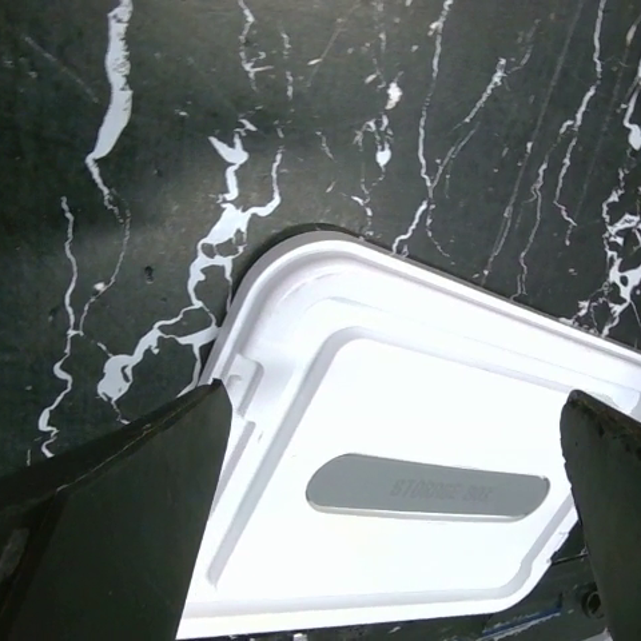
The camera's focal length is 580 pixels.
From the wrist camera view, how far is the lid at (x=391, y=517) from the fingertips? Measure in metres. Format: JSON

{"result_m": 0.18}

